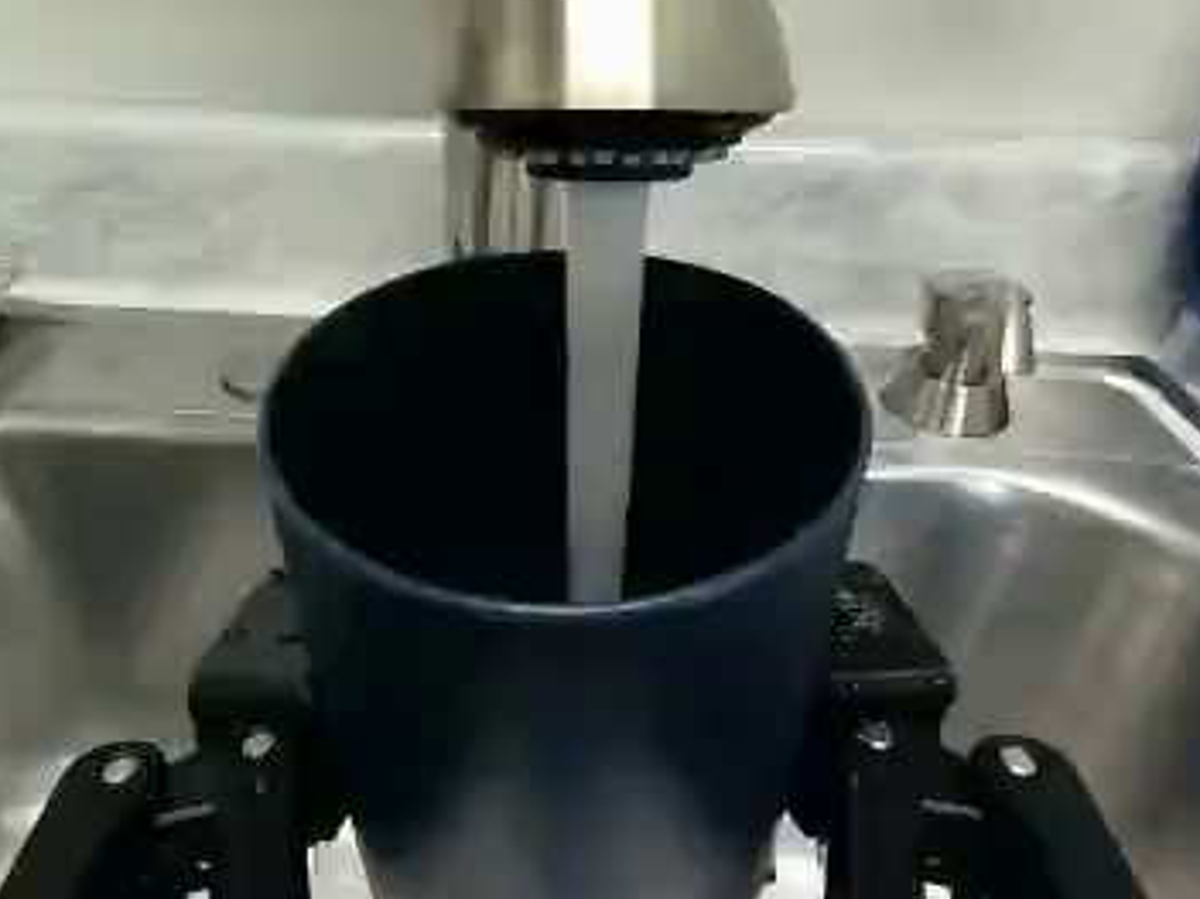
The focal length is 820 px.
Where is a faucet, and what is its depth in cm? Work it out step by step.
Pixel: (976, 312)
Edges: (938, 431), (997, 275)
Apparent size = √((997 − 938)² + (431 − 275)²) = 167 px
Real size ≈ 6.7 cm
Distance from the camera = focal length × real size ÷ apparent size = 820 × 6.7 ÷ 167 = 32.9 cm
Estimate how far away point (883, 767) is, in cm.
11.7
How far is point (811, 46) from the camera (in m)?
0.389
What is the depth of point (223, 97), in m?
0.420
